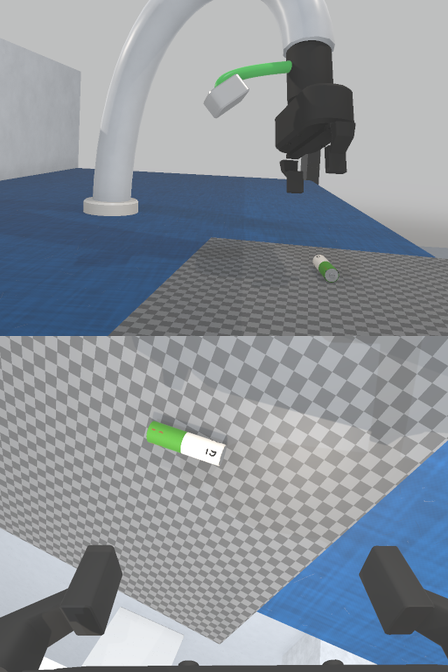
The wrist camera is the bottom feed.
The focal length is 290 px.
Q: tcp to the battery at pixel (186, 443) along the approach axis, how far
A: Approx. 0.086 m.
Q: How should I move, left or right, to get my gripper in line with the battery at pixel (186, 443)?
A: Left, I think.
